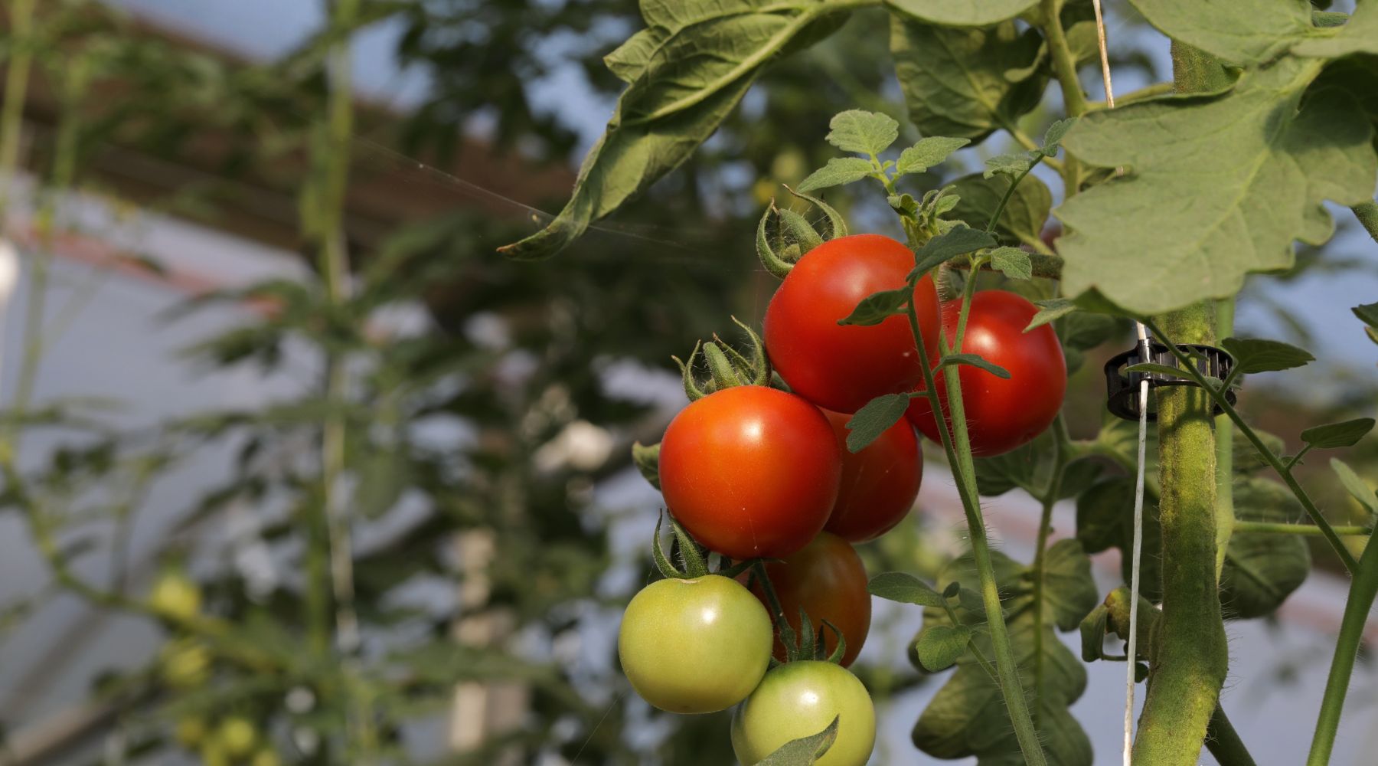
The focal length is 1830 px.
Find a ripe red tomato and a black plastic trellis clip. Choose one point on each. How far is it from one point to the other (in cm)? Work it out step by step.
Ripe red tomato: at (847, 348), depth: about 62.8 cm
Black plastic trellis clip: at (1155, 379), depth: about 61.7 cm
Offset across the image: about 10.4 cm
Depth offset = 62.8 - 61.7 = 1.1 cm
Total distance = sqrt(offset across the image^2 + depth offset^2) = sqrt(10.4^2 + 1.1^2) = 10.5 cm
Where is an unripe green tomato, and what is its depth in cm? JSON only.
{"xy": [695, 643], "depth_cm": 59.5}
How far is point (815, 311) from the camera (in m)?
0.62
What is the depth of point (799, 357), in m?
0.64
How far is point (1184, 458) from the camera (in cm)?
60.9
